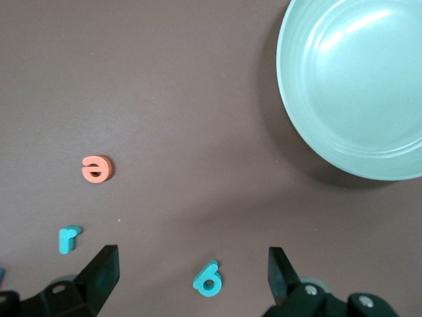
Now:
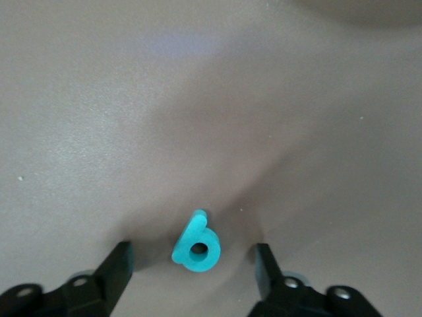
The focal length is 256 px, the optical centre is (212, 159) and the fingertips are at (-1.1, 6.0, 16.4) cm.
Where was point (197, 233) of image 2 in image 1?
[210, 274]
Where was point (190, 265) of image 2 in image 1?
[202, 291]
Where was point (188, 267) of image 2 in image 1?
[201, 292]
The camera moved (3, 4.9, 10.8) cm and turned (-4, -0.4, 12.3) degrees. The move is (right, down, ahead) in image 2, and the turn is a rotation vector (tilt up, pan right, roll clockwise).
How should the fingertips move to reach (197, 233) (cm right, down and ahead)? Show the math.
Match in image 1: (210, 274)
Lens distortion: small
Without the rotation = (210, 274) rotated by (4, 0.4, -12.3) degrees = (234, 251)
Shift in x = 234 - 197 = 37 px
Pixels from centre = 234 - 212 = 22 px
Depth = (focal length * move right - pixels from centre * move ahead) / shift = (256 * 3 - 22 * 10.8) / 37 = (768 - 237.6) / 37 = 530.4 / 37 = 14.3 cm
Right of the camera = (x - centre x) * depth / focal length = (197 - 212) * 14.3 / 256 = -0.8 cm
Down from the camera = (y - centre y) * depth / focal length = (233 - 159) * 14.3 / 256 = 4.1 cm
From the fingertips = (right, down, depth) - fingertips = (-0.8, 4.1, 14.3) - (-1.1, 6.0, 16.4) = (0.3, -1.9, -2.1) cm
Between the fingers? no
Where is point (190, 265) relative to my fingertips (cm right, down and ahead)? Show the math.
Match in image 1: (202, 291)
Lens distortion: small
Without the rotation = (202, 291) rotated by (4, 0.4, -12.3) degrees = (230, 268)
Shift in x = 230 - 190 = 40 px
Pixels from centre = 230 - 212 = 18 px
Depth = (focal length * move right - pixels from centre * move ahead) / shift = (256 * 3 - 18 * 10.8) / 40 = (768 - 194.4) / 40 = 573.6 / 40 = 14.3 cm
Right of the camera = (x - centre x) * depth / focal length = (190 - 212) * 14.3 / 256 = -1.2 cm
Down from the camera = (y - centre y) * depth / focal length = (265 - 159) * 14.3 / 256 = 5.9 cm
From the fingertips = (right, down, depth) - fingertips = (-1.2, 5.9, 14.3) - (-1.1, 6.0, 16.4) = (-0.1, -0.1, -2.1) cm
Between the fingers? yes
